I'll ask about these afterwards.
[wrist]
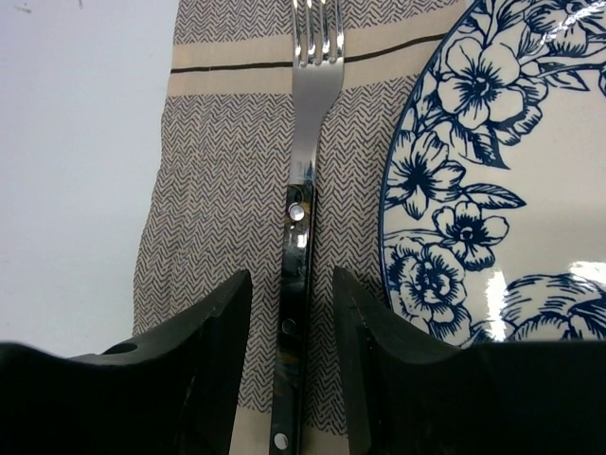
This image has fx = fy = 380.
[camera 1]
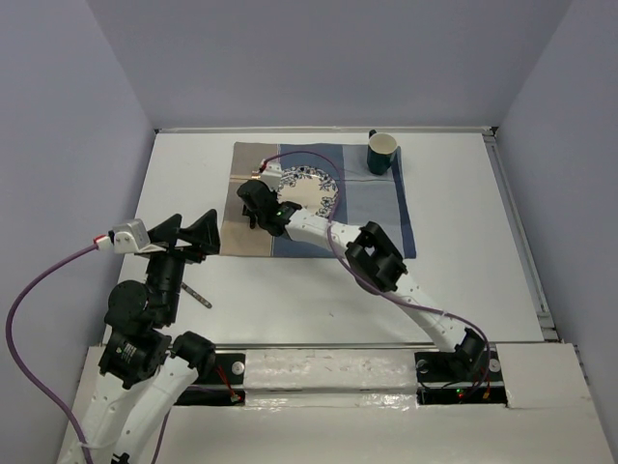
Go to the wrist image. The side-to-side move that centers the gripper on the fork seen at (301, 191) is 0.4 centimetres to the right.
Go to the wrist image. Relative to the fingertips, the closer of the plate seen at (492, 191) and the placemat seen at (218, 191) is the placemat.
